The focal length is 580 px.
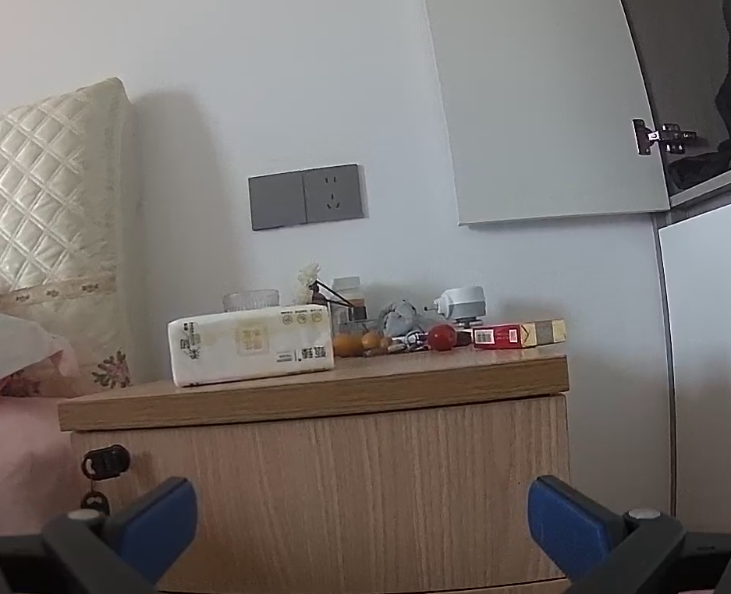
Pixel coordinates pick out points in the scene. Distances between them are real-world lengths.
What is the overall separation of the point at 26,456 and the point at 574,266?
31.24 inches

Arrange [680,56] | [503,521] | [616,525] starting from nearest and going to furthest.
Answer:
1. [616,525]
2. [503,521]
3. [680,56]

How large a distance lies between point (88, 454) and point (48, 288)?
1.438ft

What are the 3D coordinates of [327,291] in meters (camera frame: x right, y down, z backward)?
(-0.053, -0.008, -0.812)

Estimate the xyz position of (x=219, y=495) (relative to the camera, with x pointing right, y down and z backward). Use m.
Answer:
(-0.113, 0.151, -0.418)

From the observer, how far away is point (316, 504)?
40.8cm

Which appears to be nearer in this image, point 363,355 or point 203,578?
point 203,578

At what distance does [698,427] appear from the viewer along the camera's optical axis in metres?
0.759

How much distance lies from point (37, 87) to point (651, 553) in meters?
1.162

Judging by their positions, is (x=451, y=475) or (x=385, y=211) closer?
(x=451, y=475)

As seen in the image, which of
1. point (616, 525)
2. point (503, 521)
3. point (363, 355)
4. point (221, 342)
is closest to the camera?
point (616, 525)

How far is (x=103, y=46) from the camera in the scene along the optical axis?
92.1 centimetres

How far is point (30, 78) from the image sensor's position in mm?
923

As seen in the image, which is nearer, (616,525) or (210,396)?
(616,525)

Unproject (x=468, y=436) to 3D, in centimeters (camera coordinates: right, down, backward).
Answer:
(7.3, 9.8, -39.6)

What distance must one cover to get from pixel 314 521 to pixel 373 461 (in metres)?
0.067

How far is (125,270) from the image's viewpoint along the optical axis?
0.819m

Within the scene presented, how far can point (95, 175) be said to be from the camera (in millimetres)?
797

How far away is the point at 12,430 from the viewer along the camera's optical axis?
1.647 ft

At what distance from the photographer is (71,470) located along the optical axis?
0.538 m

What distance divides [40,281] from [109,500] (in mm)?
457

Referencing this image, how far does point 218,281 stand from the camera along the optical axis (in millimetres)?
891

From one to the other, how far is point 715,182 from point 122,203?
2.848 ft
